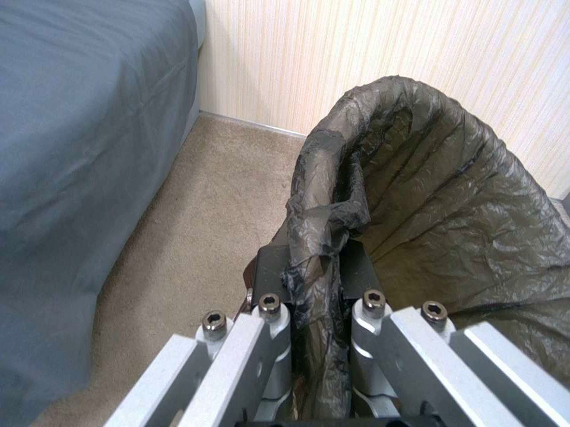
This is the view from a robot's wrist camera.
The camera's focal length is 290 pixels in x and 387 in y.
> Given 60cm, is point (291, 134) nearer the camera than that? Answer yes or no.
no
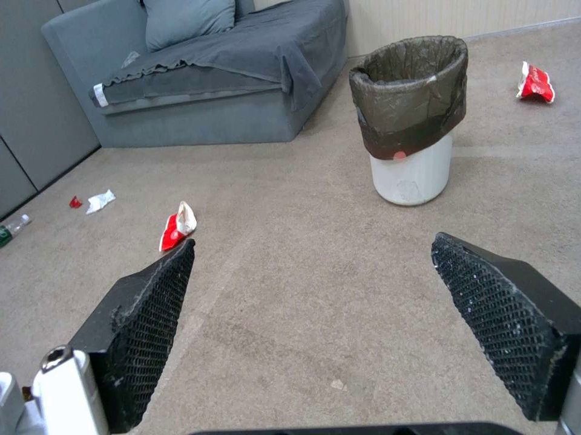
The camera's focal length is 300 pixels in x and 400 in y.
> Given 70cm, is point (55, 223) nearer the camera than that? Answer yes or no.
no
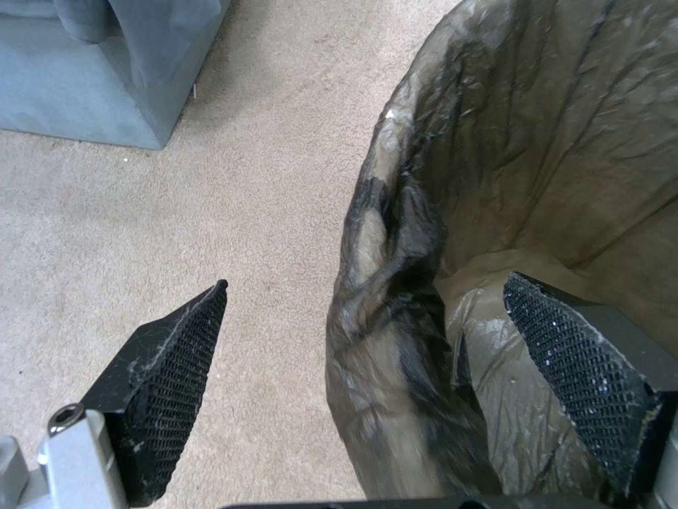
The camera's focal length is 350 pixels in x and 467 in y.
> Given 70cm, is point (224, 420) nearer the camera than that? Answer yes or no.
yes
